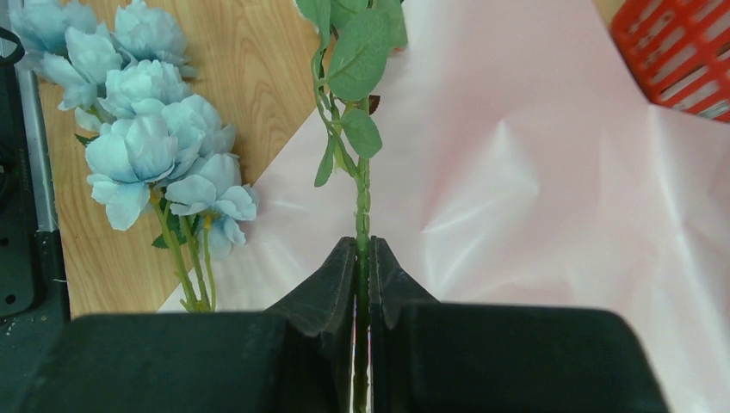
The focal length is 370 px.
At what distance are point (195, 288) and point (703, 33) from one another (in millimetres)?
375

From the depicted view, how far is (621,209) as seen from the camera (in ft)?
0.905

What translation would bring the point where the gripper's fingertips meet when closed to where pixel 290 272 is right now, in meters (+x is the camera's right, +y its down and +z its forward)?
(-0.044, 0.030, 0.111)

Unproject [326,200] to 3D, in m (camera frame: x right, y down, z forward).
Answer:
(-0.026, -0.003, 0.274)

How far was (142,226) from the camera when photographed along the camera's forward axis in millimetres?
266

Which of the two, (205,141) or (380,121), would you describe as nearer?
(205,141)

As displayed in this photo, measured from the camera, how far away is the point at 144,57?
0.848 feet

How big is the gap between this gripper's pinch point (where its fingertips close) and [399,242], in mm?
124

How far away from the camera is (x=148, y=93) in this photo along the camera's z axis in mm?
230

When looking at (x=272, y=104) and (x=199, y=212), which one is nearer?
(x=199, y=212)

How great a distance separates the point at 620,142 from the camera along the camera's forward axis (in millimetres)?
286

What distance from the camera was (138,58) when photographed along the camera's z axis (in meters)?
0.258

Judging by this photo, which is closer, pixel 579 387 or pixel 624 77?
pixel 579 387

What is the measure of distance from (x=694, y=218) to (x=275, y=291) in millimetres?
296

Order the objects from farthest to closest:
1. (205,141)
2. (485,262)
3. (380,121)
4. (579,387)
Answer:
(380,121), (485,262), (205,141), (579,387)

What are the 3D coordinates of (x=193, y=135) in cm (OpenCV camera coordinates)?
(-9.9, -4.1, 21.7)

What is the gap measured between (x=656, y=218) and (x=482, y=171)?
0.130 meters

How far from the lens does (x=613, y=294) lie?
0.861 ft

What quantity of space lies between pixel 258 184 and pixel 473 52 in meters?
0.205

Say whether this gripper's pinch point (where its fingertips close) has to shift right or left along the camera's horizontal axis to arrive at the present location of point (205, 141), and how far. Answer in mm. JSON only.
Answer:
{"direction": "left", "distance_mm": 89}

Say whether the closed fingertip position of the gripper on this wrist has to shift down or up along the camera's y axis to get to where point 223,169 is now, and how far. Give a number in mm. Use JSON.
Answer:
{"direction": "up", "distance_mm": 40}

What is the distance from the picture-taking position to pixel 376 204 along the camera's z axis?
0.274 metres

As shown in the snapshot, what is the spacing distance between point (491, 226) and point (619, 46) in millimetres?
189

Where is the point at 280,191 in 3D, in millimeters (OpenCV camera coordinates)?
(-60, -10, 274)

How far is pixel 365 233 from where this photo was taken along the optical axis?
0.463 feet

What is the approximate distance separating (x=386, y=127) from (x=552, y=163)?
0.131 metres

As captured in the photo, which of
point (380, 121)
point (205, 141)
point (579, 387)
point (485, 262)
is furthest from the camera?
point (380, 121)
